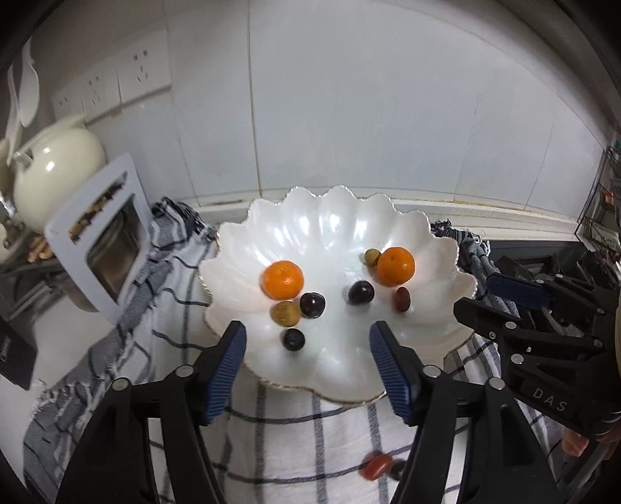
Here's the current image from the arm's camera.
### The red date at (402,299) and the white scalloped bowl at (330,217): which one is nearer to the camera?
The red date, by the look of it.

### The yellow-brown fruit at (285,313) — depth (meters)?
It's 0.233 m away.

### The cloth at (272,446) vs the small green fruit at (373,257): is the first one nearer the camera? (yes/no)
yes

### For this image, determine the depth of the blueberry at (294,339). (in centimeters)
Roughly 21.7 cm.

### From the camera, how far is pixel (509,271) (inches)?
9.3 in or so.

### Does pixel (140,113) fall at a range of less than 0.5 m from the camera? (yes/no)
yes

